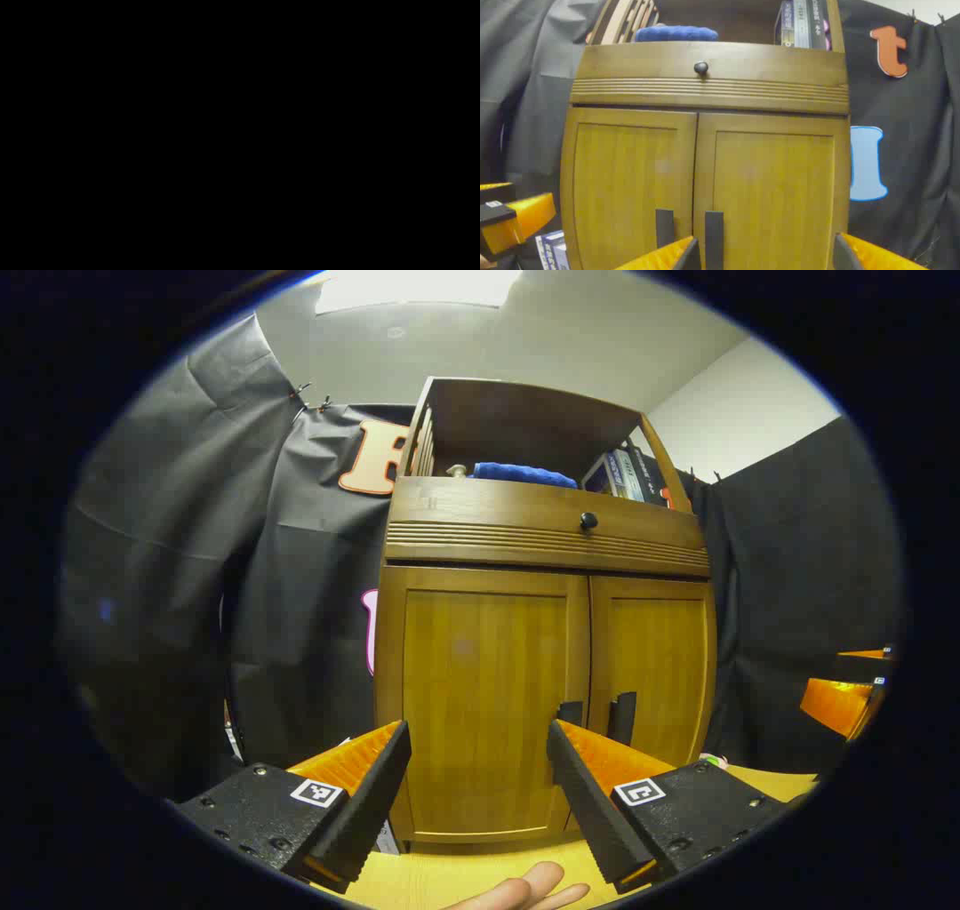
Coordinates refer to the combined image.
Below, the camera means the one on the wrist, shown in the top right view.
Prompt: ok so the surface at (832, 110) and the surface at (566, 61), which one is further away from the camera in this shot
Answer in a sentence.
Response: Of the surface at (832, 110) and the surface at (566, 61), the one with the larger depth is the surface at (566, 61).

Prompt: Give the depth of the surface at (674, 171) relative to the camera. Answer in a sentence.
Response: In camera coordinates, the surface at (674, 171) has a depth of 41.7 cm.

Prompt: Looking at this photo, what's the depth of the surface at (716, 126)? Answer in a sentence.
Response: In camera coordinates, the surface at (716, 126) has a depth of 42.0 cm.

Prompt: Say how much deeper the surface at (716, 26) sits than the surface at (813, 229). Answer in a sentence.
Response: The camera's distance to the surface at (716, 26) is greater than its distance to the surface at (813, 229) by 47.1 cm.

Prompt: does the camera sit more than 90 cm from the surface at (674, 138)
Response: no

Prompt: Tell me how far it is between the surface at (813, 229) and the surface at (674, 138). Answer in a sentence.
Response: From the surface at (813, 229) to the surface at (674, 138) it is 29.4 cm.

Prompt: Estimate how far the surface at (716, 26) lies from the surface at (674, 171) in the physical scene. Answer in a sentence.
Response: From the surface at (674, 171) to the surface at (716, 26) it is 67.4 cm.

